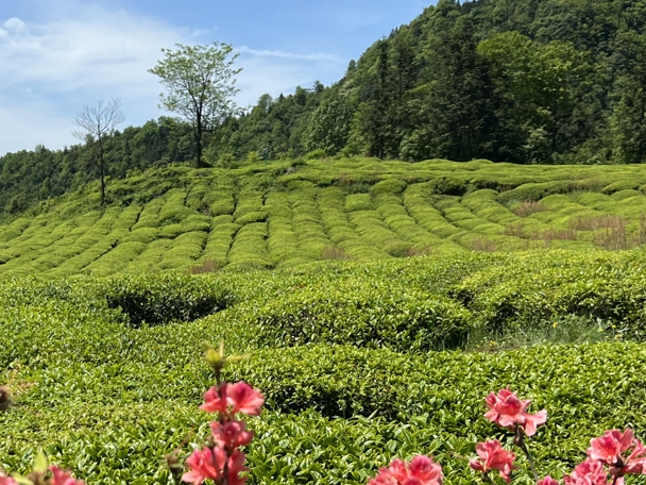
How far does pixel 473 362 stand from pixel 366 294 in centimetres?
309

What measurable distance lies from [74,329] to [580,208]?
90.7 feet

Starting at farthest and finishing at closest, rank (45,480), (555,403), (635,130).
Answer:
(635,130) → (555,403) → (45,480)

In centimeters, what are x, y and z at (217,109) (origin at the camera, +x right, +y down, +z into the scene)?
(-895, -1086, 6344)

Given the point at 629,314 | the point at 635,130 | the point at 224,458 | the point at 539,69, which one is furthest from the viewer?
the point at 539,69

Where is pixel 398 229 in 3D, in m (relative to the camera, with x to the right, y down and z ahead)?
(3.09, -0.45, 34.03)

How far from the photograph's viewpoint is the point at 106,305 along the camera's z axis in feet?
35.4

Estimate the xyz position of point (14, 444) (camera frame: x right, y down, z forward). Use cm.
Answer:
(-200, 130, 454)

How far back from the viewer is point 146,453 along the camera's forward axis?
419 cm

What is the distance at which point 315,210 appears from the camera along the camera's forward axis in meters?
41.2

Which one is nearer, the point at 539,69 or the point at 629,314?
the point at 629,314

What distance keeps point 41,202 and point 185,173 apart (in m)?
14.0

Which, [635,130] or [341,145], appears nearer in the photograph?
[635,130]

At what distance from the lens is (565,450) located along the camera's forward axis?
4783 millimetres

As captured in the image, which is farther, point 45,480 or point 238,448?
point 238,448

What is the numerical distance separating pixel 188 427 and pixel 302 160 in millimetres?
54213

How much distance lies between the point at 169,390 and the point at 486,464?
4.34 metres

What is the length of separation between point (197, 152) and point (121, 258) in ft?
109

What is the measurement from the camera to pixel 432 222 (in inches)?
1368

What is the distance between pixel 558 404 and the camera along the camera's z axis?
563cm

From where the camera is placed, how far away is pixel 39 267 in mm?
33194

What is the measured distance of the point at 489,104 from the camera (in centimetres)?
5999

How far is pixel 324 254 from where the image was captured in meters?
28.1
